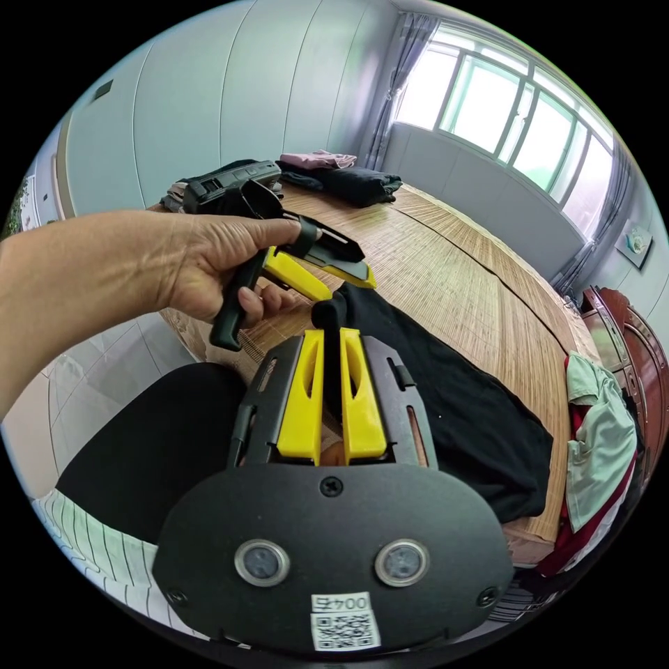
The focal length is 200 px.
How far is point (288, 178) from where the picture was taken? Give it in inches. 33.6 in.
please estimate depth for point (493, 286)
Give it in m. 0.692 m.
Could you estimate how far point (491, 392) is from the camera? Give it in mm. 341 mm.
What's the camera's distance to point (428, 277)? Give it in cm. 58.0 cm.
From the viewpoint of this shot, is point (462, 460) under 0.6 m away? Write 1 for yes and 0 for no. 1
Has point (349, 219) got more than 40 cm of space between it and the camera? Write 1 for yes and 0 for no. 1
